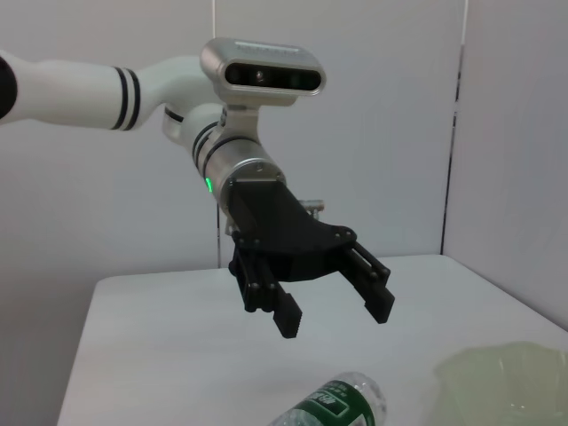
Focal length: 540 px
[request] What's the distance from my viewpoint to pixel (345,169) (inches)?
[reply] Around 35.4 in.
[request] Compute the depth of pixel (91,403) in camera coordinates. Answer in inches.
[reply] The camera is 20.6 in from pixel (91,403).
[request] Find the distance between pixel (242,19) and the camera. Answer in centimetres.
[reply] It's roughly 80.2 cm from the lens.
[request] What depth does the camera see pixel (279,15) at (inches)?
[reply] About 31.9 in from the camera.
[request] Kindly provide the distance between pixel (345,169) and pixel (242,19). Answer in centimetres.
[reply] My estimate is 28.6 cm.
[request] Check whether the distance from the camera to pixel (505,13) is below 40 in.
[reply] Yes.
